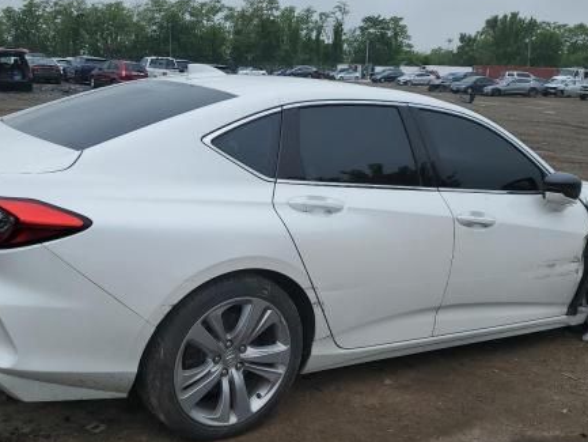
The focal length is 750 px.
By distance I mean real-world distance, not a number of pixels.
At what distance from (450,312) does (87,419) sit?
1.89 metres

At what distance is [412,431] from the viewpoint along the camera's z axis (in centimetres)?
346

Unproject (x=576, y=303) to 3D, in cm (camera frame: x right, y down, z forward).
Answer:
(172, 51, 460)

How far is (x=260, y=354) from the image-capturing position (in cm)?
323

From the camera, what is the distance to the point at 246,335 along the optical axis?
3.17 metres

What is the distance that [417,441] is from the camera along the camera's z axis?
337 centimetres

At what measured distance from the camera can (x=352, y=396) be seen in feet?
12.4

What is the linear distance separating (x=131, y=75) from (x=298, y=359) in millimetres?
31701

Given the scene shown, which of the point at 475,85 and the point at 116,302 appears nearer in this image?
the point at 116,302

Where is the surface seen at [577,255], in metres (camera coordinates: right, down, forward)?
(1.67, 0.20, 4.45)

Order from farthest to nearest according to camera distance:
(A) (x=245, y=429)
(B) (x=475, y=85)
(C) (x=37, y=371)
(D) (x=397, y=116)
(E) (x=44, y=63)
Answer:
1. (B) (x=475, y=85)
2. (E) (x=44, y=63)
3. (D) (x=397, y=116)
4. (A) (x=245, y=429)
5. (C) (x=37, y=371)

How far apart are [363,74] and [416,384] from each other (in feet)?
259

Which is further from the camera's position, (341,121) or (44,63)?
(44,63)

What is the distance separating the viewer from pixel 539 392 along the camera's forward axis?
3993mm

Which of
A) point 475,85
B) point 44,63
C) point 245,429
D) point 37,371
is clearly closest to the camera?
point 37,371

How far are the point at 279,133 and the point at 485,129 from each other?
137cm

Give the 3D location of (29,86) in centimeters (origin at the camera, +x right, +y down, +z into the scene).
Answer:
(-1023, -518, 2914)

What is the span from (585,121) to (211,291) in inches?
1042

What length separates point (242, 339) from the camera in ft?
10.4

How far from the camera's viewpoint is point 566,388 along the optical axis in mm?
4079

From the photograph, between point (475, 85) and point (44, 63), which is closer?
point (44, 63)

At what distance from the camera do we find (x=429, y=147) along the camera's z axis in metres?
3.91

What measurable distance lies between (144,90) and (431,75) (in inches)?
2440
